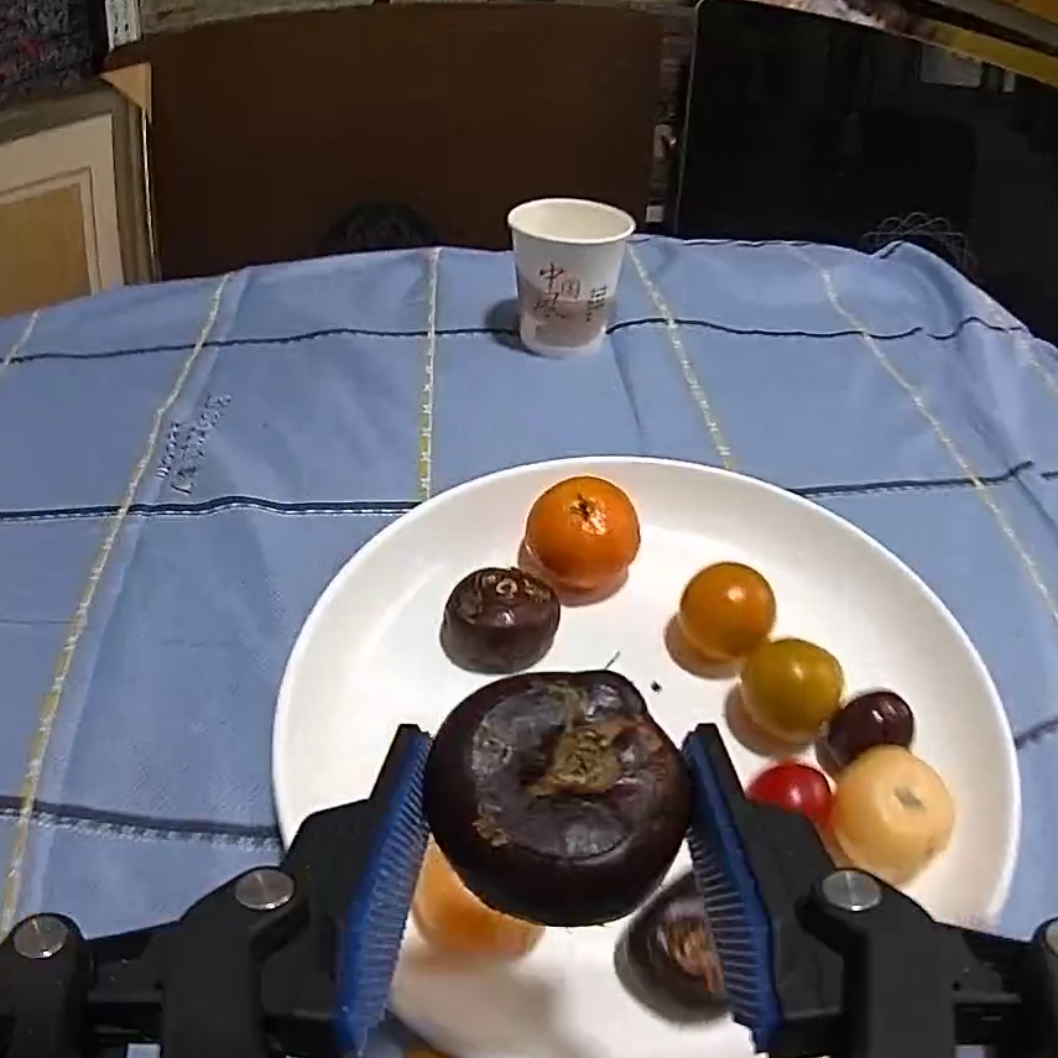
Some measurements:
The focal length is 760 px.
If I want to set a napkin beside the paper cup on the side facing the red tomato near column 796, row 780, which side of the paper cup is that in the image, right or left?
Right
Someone says the dark brown wrinkled round fruit near column 554, row 796 is farther from the camera than the red tomato near column 796, row 780. Are they right?
No
Does reaching the paper cup with the camera take a longer move than reaching the dark brown wrinkled round fruit near column 554, row 796?
Yes
Picture this frame reflected across its horizontal center line. On which side of the red tomato near column 796, row 780, left or right, does the dark brown wrinkled round fruit near column 554, row 796 land?
Left
